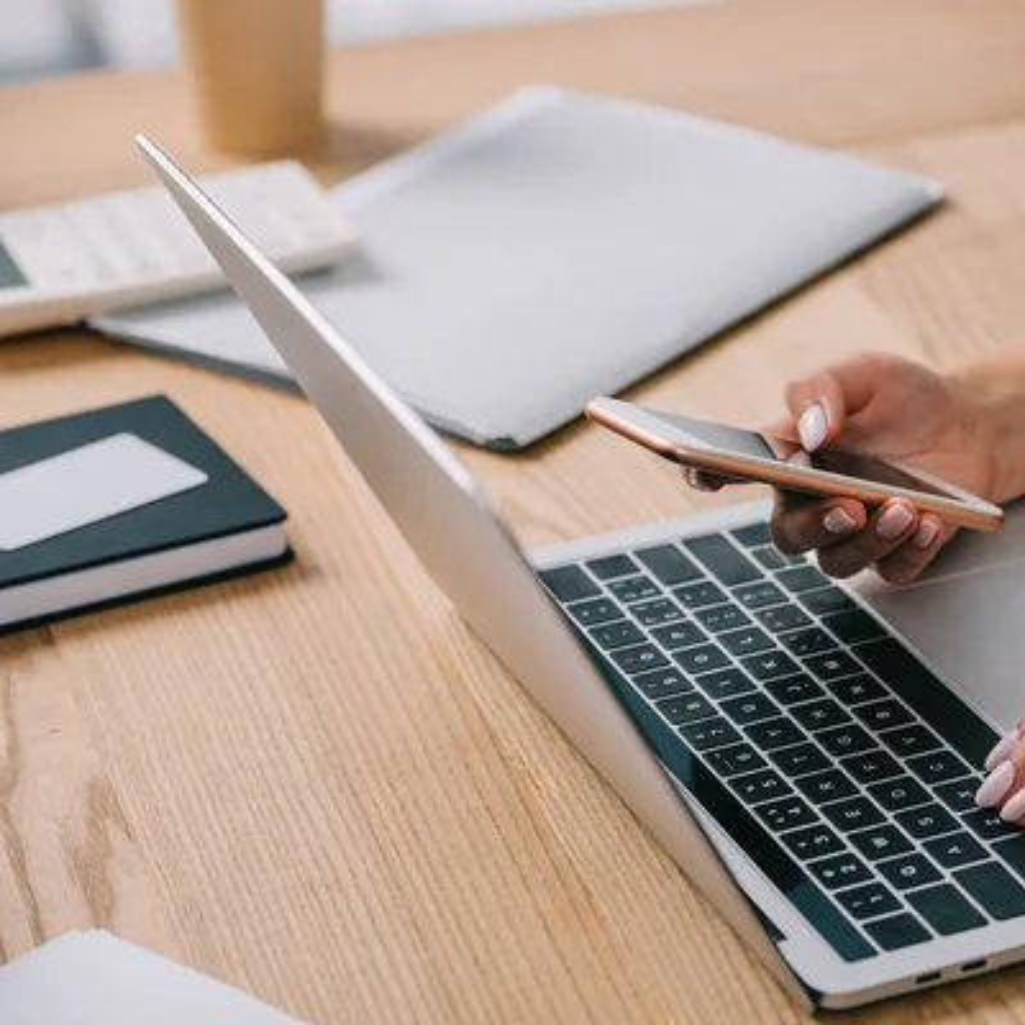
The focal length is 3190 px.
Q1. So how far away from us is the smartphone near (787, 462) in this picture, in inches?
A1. 40.0 inches

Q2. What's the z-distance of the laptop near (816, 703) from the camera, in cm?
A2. 102.2 centimeters

